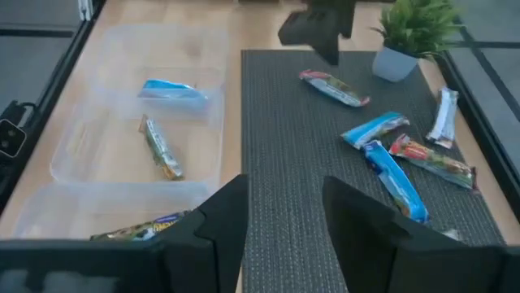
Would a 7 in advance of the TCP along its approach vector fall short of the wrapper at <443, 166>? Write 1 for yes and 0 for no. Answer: 1
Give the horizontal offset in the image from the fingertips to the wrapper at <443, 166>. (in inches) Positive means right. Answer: 10.3
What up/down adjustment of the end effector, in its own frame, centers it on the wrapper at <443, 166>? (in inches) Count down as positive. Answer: 4.3
